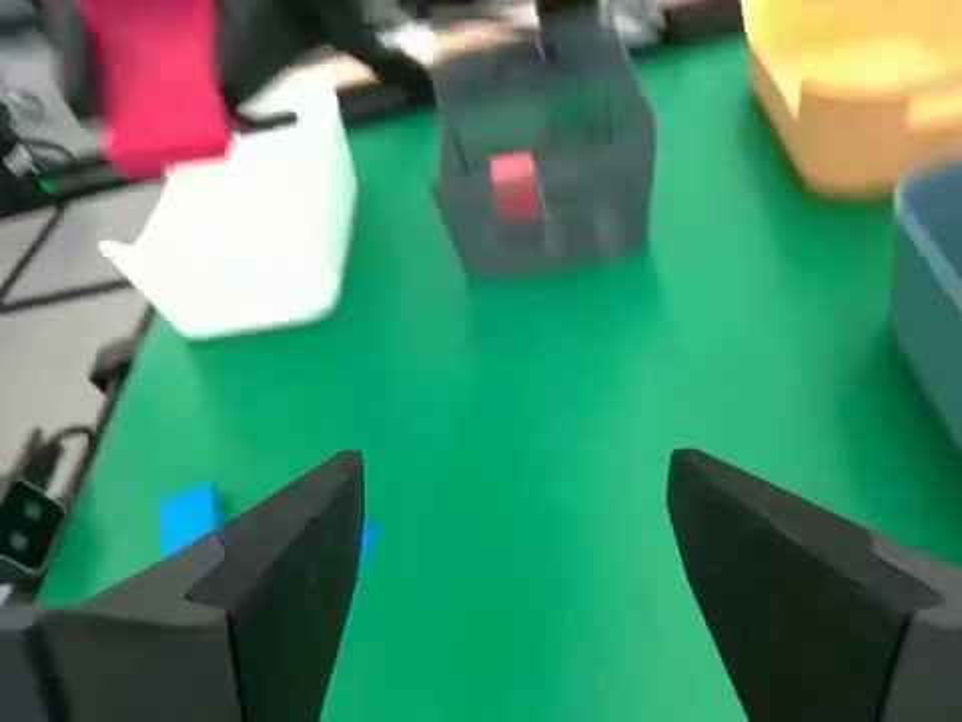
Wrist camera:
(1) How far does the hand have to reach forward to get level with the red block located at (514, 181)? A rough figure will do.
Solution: About 27cm.
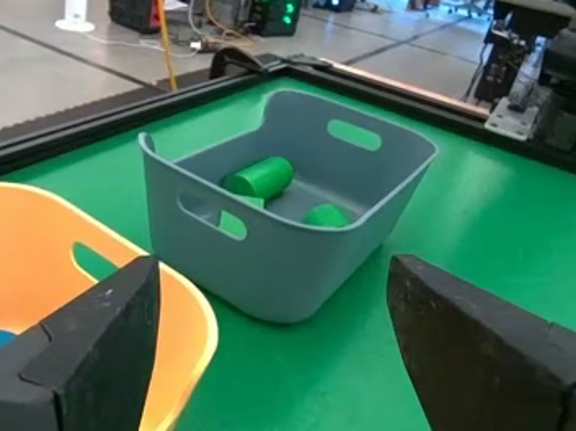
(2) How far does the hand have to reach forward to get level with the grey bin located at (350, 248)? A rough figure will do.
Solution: About 17cm.
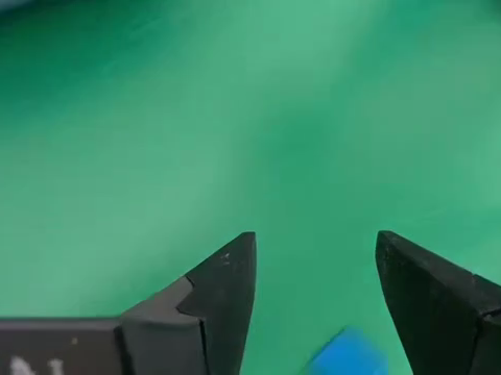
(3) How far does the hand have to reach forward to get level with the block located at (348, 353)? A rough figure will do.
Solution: About 6cm.
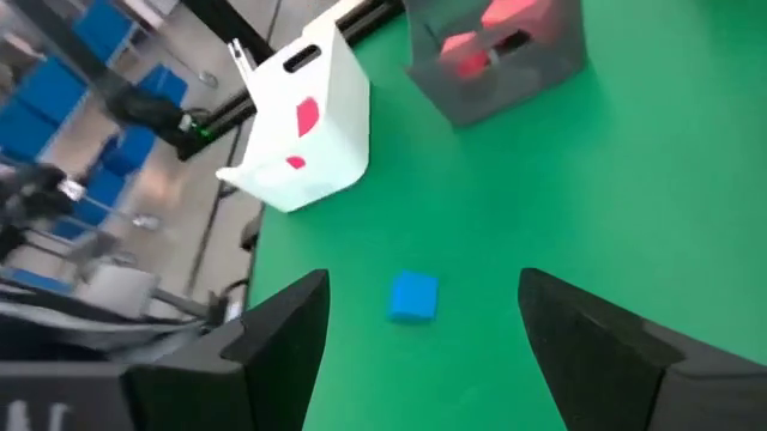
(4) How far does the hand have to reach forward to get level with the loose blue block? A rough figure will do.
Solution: About 13cm.
